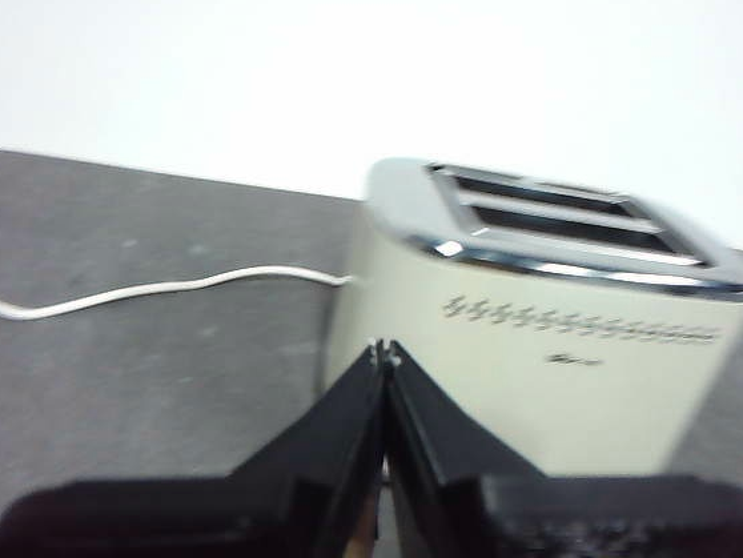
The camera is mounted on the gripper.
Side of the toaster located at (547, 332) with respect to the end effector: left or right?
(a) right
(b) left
a
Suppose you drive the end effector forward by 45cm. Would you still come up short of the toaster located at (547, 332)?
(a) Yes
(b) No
b
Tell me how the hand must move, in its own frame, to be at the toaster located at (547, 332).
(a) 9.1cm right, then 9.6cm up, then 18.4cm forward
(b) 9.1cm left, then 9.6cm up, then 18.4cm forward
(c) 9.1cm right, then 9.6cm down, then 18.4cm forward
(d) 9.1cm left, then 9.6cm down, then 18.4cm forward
c
